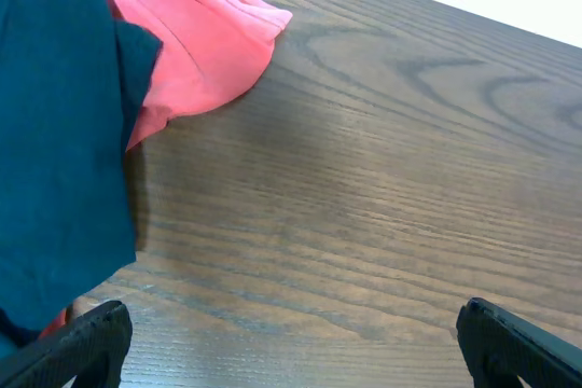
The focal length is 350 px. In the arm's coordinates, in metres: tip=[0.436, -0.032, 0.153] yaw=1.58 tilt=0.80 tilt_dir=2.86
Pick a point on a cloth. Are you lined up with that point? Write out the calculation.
Cloth: pixel (52, 63)
Where the gripper would land if it went straight down: (229, 309)
Error right in the image ≈ -0.123 m
Error up in the image ≈ 0.144 m
Image right, in the arm's axes = (cos(yaw), sin(yaw)) = (cos(1.58), sin(1.58)) = (-0.009, 1.000)
Image up, in the arm's axes = (-sin(yaw), cos(yaw)) = (-1.000, -0.009)
Move = error right * image right + error up * image up = -0.123 * (-0.009, 1.000) + 0.144 * (-1.000, -0.009) = (-0.143, -0.124) m
New position = tip + move = (0.436, -0.032) + (-0.143, -0.124) = (0.293, -0.156) m
Distance to move = sqrt((-0.143)^2 + (-0.124)^2) = 0.189 m
Lined up (within 0.02 m)? 0.189 >= 0.02, so no
